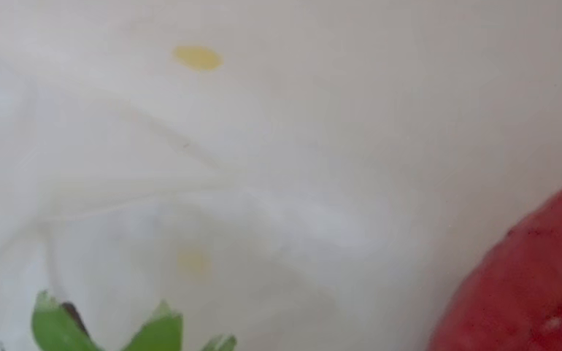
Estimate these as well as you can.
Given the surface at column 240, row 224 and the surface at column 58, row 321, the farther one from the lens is the surface at column 240, row 224.
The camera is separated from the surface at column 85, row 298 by 5 inches.
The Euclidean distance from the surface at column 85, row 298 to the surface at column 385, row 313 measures 3 inches.
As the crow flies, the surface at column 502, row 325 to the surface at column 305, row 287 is 2 inches.
